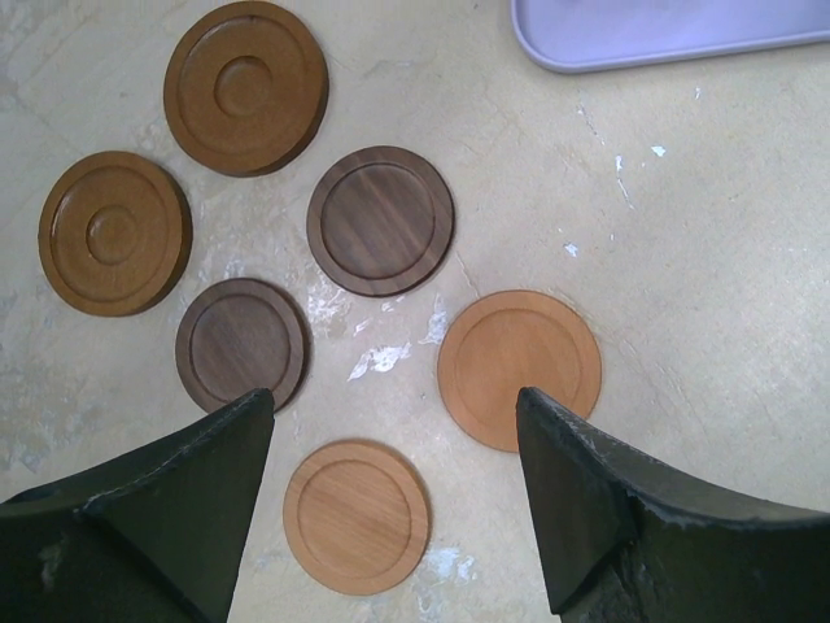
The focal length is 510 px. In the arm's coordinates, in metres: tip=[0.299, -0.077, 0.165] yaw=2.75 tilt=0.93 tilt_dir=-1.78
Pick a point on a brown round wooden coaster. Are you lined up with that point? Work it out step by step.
Brown round wooden coaster: pixel (381, 213)
Spot straight below the gripper: (461, 378)
Error right in the image ≈ -0.046 m
Error up in the image ≈ 0.096 m
Image right, in the arm's axes = (cos(yaw), sin(yaw)) = (cos(2.75), sin(2.75)) = (-0.924, 0.382)
Image up, in the arm's axes = (-sin(yaw), cos(yaw)) = (-0.382, -0.924)
Move = error right × image right + error up × image up = -0.046 × (-0.924, 0.382) + 0.096 × (-0.382, -0.924) = (0.006, -0.106) m
Goal = tip + move = (0.299, -0.077) + (0.006, -0.106) = (0.305, -0.183) m
Length of the move = √(0.006² + (-0.106)²) = 0.106 m
Lined up (within 0.02 m)? 0.106 ≥ 0.02, so no
